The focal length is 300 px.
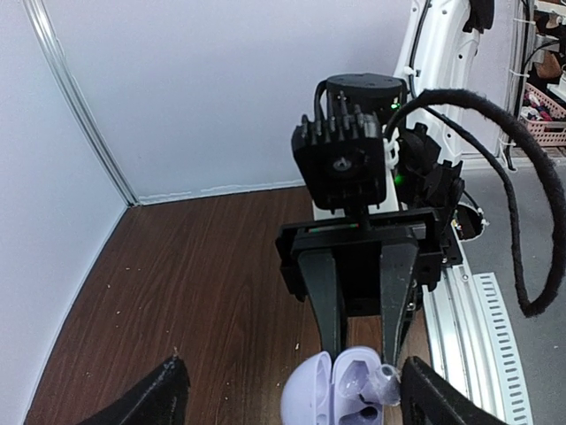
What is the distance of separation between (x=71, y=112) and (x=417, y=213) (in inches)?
31.89

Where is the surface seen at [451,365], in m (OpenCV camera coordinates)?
(0.209, 0.187, 0.319)

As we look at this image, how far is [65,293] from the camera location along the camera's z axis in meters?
0.537

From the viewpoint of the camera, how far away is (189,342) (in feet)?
1.408

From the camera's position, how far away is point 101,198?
69.2 centimetres

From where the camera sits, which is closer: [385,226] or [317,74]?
[385,226]

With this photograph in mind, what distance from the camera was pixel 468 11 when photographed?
0.747ft

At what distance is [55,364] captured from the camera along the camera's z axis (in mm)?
423

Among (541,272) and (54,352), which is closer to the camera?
(541,272)

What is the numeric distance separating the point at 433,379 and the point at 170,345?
0.455 m

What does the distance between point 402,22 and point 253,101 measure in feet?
1.118

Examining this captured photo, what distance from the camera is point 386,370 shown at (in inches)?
4.22

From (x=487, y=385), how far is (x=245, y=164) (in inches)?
25.63

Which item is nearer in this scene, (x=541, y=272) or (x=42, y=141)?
(x=541, y=272)

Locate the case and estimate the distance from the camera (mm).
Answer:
(318, 398), 97 mm

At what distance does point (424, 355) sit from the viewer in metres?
0.340

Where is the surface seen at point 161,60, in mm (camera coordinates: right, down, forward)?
(-275, -341, 530)

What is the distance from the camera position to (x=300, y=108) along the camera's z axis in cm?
58.9
